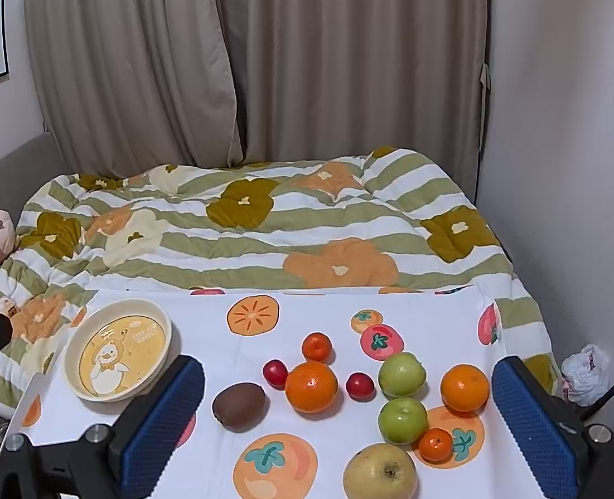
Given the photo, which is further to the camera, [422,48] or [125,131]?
[125,131]

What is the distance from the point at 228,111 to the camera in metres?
1.220

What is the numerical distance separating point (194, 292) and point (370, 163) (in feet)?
3.056

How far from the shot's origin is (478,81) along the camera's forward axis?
1145 mm

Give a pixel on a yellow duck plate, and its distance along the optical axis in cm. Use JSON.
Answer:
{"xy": [119, 349], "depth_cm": 46.1}

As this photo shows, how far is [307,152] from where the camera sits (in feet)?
4.883

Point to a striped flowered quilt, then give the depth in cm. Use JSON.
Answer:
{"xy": [254, 226], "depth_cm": 104.4}

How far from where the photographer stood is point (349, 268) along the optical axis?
84.3 cm

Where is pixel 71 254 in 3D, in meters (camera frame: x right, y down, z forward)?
(-0.864, 0.009, 1.035)

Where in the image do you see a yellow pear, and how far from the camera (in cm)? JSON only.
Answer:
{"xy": [381, 478], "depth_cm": 24.7}

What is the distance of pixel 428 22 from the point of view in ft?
3.584

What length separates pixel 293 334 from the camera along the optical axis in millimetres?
473

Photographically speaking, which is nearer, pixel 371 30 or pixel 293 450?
pixel 293 450

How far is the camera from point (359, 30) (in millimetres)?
1146

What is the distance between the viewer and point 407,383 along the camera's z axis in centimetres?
34.9

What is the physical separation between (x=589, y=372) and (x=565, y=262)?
33.8cm

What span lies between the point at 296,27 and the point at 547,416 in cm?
141.1

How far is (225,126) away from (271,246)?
605 mm

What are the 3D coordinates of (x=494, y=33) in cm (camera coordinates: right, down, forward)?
(71.9, -88.2, 101.5)

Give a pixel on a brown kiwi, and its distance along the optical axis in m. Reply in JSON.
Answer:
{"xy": [240, 405], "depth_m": 0.353}

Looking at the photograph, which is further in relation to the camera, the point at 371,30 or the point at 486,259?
the point at 371,30
